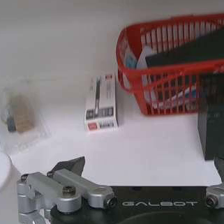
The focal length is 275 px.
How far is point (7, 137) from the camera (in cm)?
49.0
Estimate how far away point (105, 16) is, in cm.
54.6
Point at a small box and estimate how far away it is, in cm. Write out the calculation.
Pixel: (100, 100)
Edge pixels: (86, 103), (116, 101)
Span in pixels = sqrt((116 - 86)**2 + (103 - 101)**2) = 30 px
Real span ~ 5.7 cm
Depth = focal length * real span / span in pixels = 275 * 5.7 / 30 = 52.2 cm
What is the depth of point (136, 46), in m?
0.557
